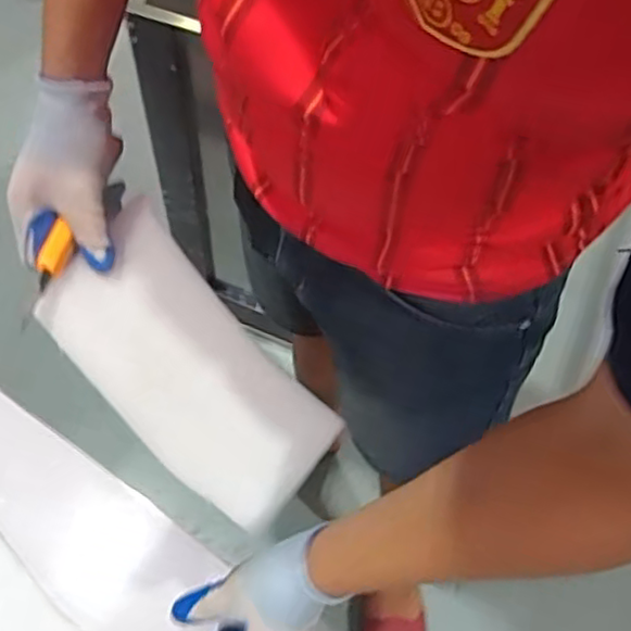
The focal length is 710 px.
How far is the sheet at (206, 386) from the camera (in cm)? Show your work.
Edge pixels: (66, 255), (287, 504)
Real span ≈ 28.8 cm
Span in the image = √((287 − 66)² + (504 − 255)²) = 333 px
Distance = focal length × real span ÷ span in the image = 710 × 28.8 ÷ 333 = 61.4 cm
